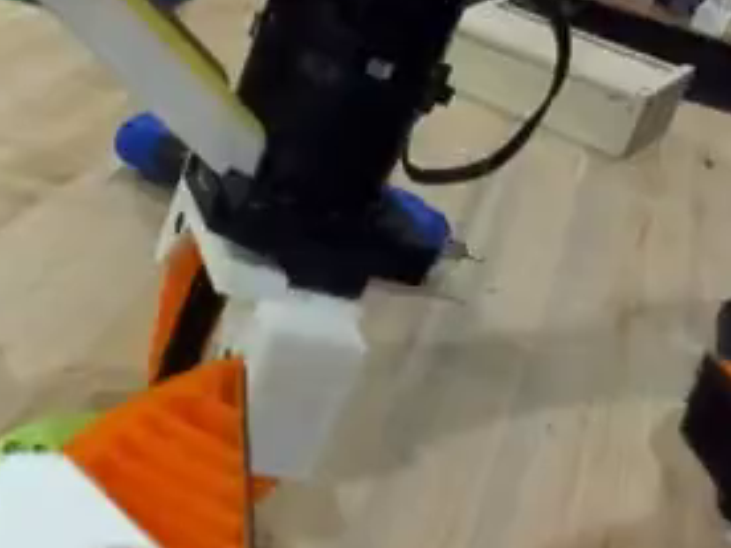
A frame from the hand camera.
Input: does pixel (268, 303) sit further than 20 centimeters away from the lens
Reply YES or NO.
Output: YES
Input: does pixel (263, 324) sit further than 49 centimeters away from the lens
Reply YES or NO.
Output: NO
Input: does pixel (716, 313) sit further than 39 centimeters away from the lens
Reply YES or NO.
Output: YES
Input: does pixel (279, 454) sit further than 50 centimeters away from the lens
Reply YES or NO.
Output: NO
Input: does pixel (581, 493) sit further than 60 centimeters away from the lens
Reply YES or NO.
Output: NO
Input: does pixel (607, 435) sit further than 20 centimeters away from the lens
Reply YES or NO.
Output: YES
